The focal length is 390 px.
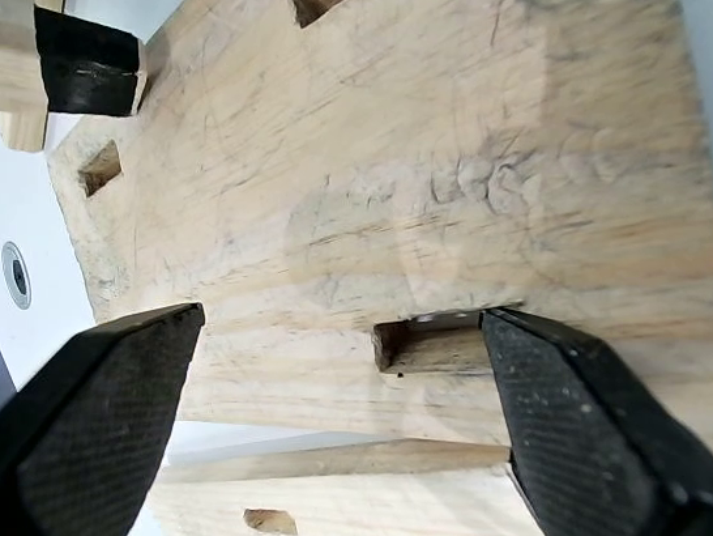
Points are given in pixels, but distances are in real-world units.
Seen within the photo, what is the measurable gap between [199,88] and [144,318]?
0.093 m

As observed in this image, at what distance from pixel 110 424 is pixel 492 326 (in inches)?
3.04

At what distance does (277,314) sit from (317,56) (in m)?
0.076

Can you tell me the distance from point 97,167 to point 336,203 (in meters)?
0.141

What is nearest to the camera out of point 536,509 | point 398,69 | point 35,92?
point 536,509

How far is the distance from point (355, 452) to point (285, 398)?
3.1 centimetres

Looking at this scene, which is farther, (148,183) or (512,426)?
(148,183)

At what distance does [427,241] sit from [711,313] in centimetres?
5.7

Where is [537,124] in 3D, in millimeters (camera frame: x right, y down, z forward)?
(37, -29, 84)

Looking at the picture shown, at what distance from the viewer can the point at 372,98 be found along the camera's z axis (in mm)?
104

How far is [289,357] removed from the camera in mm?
131

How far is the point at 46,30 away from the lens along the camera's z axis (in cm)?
13.6

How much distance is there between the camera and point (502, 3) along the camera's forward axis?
85 mm

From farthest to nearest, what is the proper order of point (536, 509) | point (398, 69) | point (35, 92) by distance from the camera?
point (35, 92)
point (398, 69)
point (536, 509)

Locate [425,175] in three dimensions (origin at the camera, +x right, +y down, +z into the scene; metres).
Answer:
(0.017, -0.022, 0.099)

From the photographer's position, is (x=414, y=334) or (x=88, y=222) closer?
(x=414, y=334)

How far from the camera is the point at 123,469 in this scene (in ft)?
0.216

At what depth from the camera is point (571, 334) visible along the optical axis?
69 mm

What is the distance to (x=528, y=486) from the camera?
75mm

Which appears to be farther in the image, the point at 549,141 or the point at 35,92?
the point at 35,92

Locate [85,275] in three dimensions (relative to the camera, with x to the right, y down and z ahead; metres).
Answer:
(-0.136, 0.004, 0.198)

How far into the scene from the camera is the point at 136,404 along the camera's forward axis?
7.0 cm

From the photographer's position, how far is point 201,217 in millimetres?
146
